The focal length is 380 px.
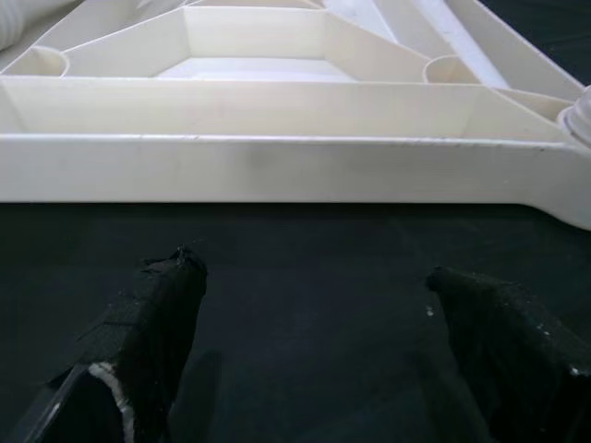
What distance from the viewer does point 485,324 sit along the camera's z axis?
7.4cm

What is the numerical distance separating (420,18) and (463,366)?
157mm

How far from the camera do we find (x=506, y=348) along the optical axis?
6.8 cm

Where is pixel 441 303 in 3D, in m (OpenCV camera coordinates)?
(0.035, 0.021, 0.093)

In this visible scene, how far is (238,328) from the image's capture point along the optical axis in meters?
0.08

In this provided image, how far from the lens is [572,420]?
5.5 centimetres

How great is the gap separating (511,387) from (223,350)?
0.06m

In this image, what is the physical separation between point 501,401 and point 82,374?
0.07 meters

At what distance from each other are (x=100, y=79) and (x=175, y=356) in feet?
0.28

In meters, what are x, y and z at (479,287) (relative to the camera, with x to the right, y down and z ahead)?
(0.036, 0.014, 0.075)

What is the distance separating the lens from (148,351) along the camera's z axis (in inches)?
2.46

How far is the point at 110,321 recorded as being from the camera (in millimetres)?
61

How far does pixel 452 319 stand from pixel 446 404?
2.1 cm

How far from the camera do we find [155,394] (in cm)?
6.7

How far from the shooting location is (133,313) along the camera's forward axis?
63 mm

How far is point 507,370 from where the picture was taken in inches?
2.69

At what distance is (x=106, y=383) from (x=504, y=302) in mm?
67

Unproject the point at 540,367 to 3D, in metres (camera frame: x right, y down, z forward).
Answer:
(0.039, 0.024, 0.061)
